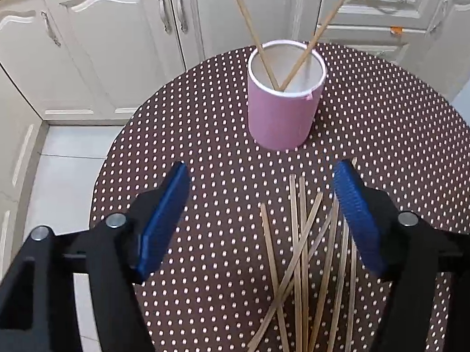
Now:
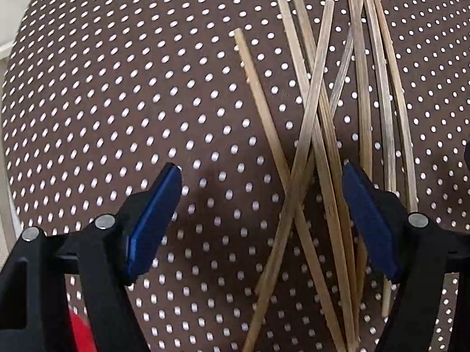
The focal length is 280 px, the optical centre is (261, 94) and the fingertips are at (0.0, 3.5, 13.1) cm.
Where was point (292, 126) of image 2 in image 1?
[285, 262]
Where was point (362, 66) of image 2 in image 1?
[333, 232]
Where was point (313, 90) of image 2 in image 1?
[300, 244]
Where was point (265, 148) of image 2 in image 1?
[267, 271]
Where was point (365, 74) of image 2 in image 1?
[334, 237]
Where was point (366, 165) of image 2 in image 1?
[323, 290]
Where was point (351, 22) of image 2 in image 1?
[333, 204]
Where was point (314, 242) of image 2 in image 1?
[286, 325]
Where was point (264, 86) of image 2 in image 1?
[273, 238]
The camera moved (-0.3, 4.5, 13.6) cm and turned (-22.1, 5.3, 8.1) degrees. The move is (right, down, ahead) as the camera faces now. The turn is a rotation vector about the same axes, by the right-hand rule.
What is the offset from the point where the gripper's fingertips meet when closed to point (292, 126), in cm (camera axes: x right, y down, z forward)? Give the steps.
Match in image 1: (285, 262)
Lens distortion: too large to triangulate
Estimated depth ≈ 16.6 cm
Right of the camera = (x - centre x) * depth / focal length = (292 - 261) * 16.6 / 280 = 1.8 cm
Down from the camera = (y - centre y) * depth / focal length = (126 - 94) * 16.6 / 280 = 1.9 cm
Offset = (right, down, depth) - fingertips = (1.8, 1.9, 16.6) - (0.0, 3.5, 13.1) = (1.8, -1.6, 3.5) cm
Between the fingers? no
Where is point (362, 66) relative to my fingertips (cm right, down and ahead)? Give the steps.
Match in image 1: (333, 232)
Lens distortion: too large to triangulate
Estimated depth ≈ 17.1 cm
Right of the camera ≈ 6.5 cm
Down from the camera ≈ -1.8 cm
Offset = (right, down, depth) - fingertips = (6.5, -1.8, 17.1) - (0.0, 3.5, 13.1) = (6.5, -5.3, 4.0) cm
Between the fingers? no
